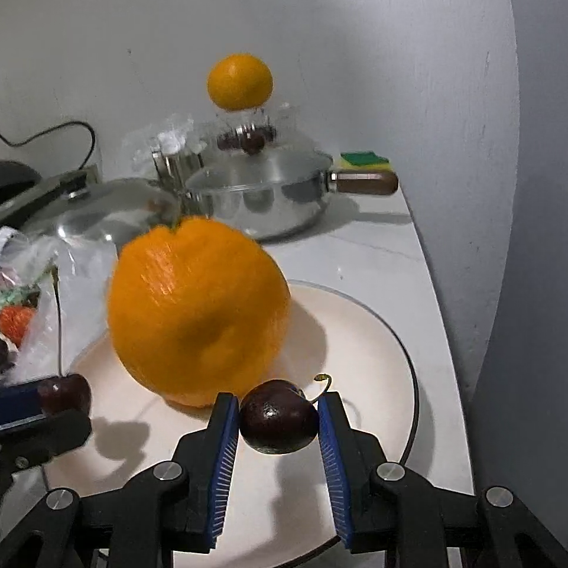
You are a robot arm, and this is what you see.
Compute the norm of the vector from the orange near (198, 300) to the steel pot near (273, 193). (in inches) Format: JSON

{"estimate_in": 8.3}

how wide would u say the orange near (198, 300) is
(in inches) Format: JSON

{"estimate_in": 3.4}

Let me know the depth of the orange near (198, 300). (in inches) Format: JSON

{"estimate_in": 5.6}

